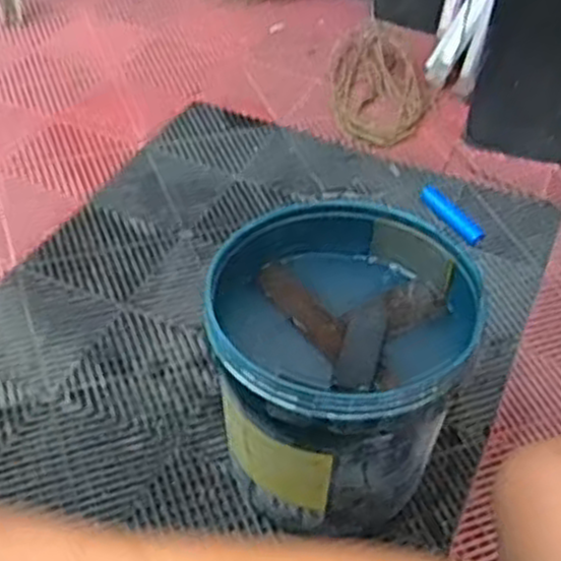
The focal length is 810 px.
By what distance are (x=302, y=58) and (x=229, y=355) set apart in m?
1.281

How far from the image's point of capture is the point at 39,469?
1105mm

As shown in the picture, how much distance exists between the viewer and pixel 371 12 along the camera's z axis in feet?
6.896

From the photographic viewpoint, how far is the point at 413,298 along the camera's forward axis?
1.026 m

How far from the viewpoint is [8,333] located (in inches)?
50.23

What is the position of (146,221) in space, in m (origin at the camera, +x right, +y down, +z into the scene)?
(-0.238, -0.103, 1.497)

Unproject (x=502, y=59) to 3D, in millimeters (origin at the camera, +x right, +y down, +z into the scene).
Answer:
(451, -442, 1655)

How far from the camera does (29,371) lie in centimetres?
121.6

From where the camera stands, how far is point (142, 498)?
1063 mm

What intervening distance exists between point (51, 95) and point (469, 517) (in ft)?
4.117

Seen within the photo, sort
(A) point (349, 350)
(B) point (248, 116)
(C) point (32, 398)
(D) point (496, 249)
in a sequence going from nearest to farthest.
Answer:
(A) point (349, 350), (C) point (32, 398), (D) point (496, 249), (B) point (248, 116)

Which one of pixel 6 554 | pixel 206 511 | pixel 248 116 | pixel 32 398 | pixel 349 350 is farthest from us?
pixel 248 116

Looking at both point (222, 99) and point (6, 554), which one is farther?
point (222, 99)

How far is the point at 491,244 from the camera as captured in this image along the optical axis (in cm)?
150.6

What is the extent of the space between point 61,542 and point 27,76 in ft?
5.369

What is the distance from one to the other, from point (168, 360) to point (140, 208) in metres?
0.387

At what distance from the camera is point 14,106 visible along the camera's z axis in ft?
5.705

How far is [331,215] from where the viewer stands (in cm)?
101.8

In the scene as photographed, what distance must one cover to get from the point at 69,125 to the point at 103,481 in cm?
86.7

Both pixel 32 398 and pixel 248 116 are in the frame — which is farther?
pixel 248 116

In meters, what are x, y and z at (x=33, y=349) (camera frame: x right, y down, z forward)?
(-0.372, 0.107, 1.252)

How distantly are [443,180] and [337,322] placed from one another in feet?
2.486
